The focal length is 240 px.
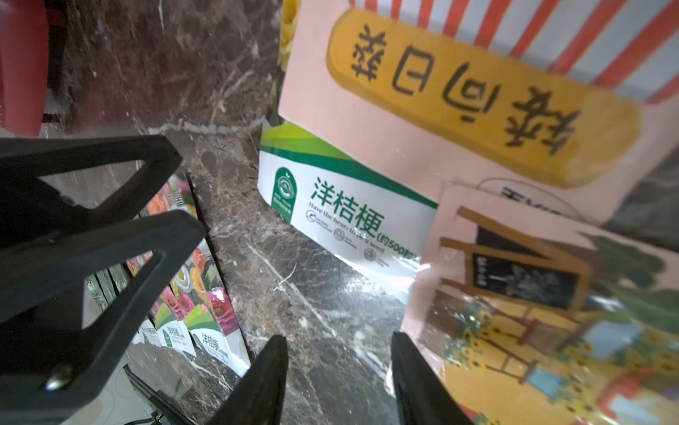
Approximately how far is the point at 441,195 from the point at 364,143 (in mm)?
34

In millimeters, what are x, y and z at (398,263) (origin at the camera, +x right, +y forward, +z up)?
(26, 103, -21)

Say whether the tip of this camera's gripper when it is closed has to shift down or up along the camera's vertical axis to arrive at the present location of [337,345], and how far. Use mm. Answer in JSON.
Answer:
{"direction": "down", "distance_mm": 25}

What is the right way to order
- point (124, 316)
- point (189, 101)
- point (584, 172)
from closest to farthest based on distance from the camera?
point (584, 172)
point (124, 316)
point (189, 101)

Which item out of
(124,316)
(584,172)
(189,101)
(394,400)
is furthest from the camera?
(189,101)

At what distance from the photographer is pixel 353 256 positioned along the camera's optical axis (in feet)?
0.37

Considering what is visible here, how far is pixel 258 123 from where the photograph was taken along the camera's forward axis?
127mm

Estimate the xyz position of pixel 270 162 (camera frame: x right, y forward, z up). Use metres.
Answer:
(-0.035, 0.123, 0.023)

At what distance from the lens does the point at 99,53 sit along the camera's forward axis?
198mm

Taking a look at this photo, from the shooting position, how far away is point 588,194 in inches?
2.54

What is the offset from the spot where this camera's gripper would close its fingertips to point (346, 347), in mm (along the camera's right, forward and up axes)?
(4, 46, -24)

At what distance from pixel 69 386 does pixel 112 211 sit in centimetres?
8.1

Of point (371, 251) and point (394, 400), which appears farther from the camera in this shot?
point (394, 400)

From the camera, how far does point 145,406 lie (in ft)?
2.04

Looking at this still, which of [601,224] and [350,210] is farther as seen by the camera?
[350,210]

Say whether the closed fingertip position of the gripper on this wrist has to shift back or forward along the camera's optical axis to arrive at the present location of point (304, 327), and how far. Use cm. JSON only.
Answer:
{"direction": "forward", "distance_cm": 6.2}

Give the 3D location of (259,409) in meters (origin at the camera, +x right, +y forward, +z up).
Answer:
(-0.022, 0.066, -0.052)

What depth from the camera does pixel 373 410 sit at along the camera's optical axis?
0.474 ft

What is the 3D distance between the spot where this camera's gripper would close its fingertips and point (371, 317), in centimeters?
3.4

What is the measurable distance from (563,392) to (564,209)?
6.3 cm

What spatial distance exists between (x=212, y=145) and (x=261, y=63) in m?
0.06

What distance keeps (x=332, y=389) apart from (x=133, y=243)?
146 mm

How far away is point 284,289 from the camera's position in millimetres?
156

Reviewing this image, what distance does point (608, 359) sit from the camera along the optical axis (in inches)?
2.86

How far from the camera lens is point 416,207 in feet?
0.30

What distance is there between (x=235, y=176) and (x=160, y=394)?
0.60 meters

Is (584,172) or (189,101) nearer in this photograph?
(584,172)
